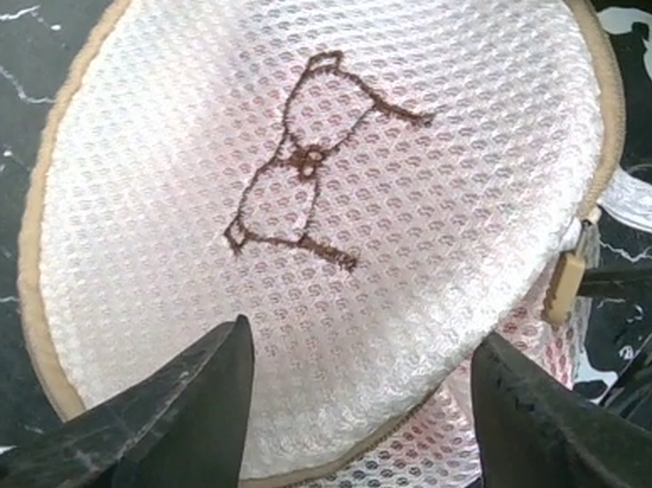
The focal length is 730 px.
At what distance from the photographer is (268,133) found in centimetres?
18.2

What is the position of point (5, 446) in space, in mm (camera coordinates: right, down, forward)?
(-111, 71, 259)

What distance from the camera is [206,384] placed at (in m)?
0.108

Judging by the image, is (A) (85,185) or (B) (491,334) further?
(A) (85,185)

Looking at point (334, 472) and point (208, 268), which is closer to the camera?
point (334, 472)

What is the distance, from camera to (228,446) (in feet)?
0.392

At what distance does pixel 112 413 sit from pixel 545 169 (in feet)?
0.327

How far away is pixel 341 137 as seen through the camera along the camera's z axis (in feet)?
0.571

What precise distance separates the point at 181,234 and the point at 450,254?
0.228 feet

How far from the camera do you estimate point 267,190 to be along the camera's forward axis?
0.178 m

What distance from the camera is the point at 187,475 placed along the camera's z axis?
0.096 metres

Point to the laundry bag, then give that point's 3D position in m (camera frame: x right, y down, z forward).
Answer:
(324, 175), at (0.000, -0.016, 0.173)

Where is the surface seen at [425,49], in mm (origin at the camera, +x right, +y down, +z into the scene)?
(24, -47, 174)

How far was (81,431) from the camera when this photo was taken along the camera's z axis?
3.58 inches

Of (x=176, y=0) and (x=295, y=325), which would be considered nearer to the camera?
(x=295, y=325)

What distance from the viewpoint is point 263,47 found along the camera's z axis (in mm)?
189

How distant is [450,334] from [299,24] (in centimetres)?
9.1
